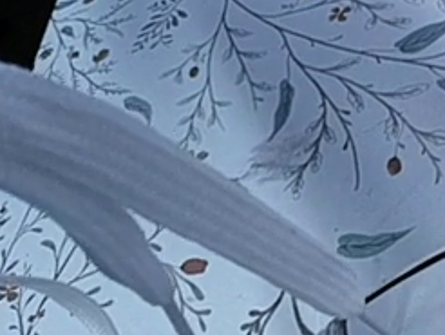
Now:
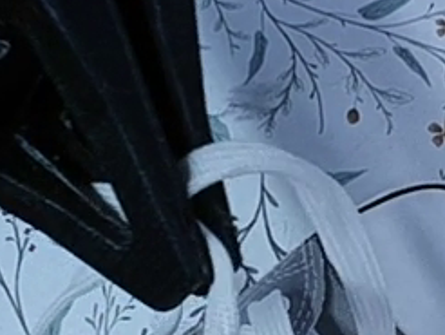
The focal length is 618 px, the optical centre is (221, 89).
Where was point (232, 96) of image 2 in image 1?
[255, 156]
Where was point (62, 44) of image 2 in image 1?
moved
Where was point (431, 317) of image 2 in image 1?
out of view
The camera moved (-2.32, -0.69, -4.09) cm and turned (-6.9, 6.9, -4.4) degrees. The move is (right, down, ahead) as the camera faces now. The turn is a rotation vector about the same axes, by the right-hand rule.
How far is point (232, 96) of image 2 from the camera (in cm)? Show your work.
Match in image 1: (255, 156)
Lens distortion: small
With the camera's turn undone = (255, 156) rotated by (6.9, -6.9, 4.4) degrees = (178, 81)
Disparity in x = 178 - 232 = -54 px
Pixels from centre = 178 - 221 = -43 px
Depth = (focal length × move right - pixels from centre × move ahead) / disparity = (618 × (-2.32) - (-43) × (-4.09)) / (-54) = (-1433.76 - 175.87) / (-54) = -1609.63 / (-54) = 29.8 cm
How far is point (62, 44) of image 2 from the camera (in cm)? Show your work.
Match in image 1: it moved, so can't triangulate
Estimated depth ≈ 11.3 cm
